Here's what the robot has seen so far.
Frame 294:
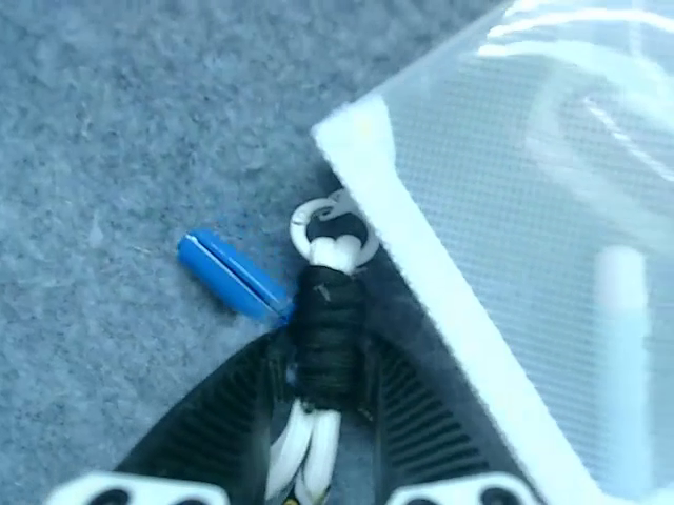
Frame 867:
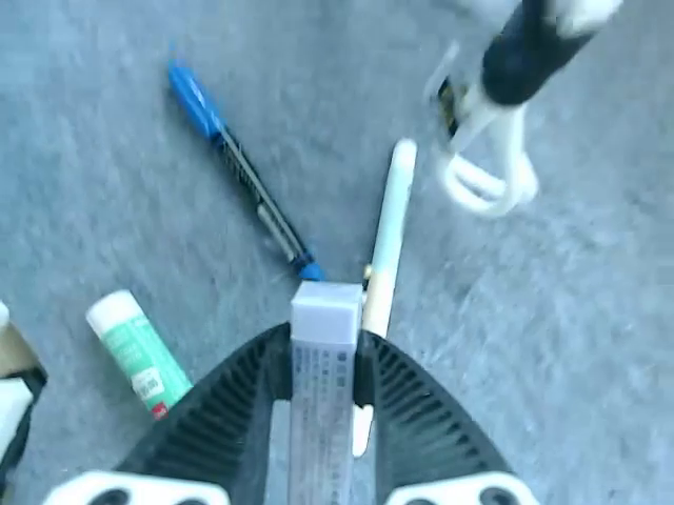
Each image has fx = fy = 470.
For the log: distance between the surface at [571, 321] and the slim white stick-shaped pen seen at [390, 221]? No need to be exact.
roughly 10 cm
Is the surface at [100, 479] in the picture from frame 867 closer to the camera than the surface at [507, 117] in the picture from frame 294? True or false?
true
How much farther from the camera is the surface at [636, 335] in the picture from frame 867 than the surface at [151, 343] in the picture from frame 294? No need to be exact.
9 cm
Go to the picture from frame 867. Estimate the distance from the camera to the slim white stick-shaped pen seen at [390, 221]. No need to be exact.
roughly 22 cm
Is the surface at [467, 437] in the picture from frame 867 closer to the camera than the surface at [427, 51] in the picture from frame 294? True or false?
true
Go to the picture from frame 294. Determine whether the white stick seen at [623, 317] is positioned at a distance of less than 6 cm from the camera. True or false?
false
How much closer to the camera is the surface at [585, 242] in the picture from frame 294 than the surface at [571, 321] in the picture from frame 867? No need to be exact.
11 cm
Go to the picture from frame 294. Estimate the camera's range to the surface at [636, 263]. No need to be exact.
roughly 12 cm
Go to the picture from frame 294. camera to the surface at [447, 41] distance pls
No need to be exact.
roughly 13 cm
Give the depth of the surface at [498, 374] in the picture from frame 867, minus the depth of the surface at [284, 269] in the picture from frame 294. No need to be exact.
9 cm
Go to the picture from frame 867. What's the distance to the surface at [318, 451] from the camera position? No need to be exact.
roughly 12 cm
